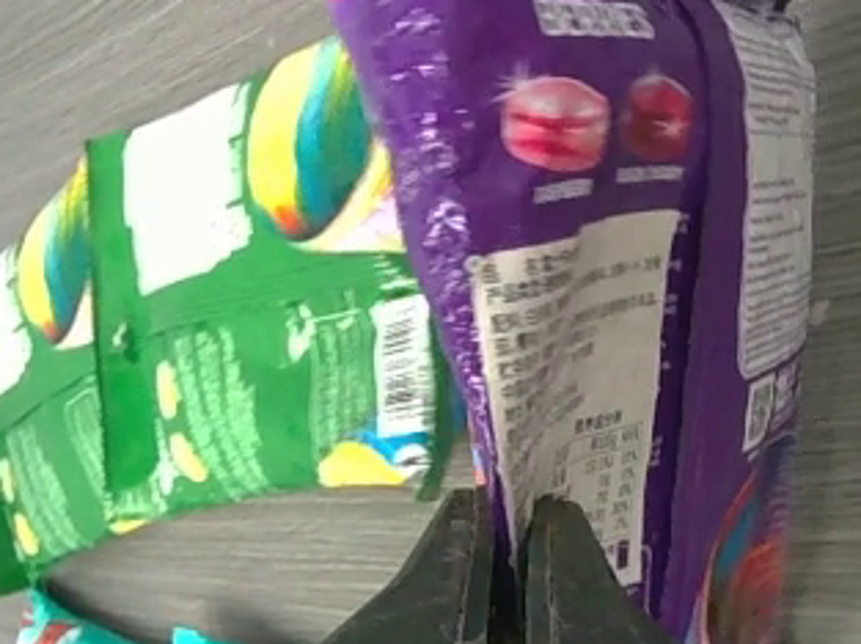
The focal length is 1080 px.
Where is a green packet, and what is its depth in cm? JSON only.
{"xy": [270, 359], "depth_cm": 31.5}
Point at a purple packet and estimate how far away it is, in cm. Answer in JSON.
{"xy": [562, 1], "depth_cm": 12.9}
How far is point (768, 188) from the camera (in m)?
0.174
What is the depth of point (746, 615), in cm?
20.5
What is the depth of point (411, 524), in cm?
32.7
